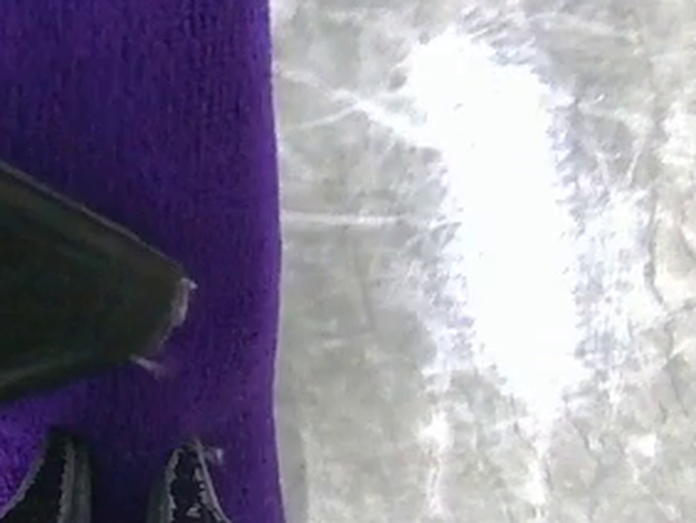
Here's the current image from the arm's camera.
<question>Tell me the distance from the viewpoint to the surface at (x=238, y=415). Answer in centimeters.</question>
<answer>About 14.2 centimeters.</answer>
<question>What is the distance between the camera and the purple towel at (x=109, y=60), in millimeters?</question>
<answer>Somewhere near 126 millimeters.</answer>
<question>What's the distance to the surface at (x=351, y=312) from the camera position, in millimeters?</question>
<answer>I'd estimate 174 millimeters.</answer>
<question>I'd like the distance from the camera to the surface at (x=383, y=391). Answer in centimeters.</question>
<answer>Its depth is about 17.8 centimeters.</answer>
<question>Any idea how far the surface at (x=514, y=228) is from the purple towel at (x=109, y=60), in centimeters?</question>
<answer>It's about 7.8 centimeters.</answer>
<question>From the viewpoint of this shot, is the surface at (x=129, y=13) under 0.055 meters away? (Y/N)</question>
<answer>N</answer>
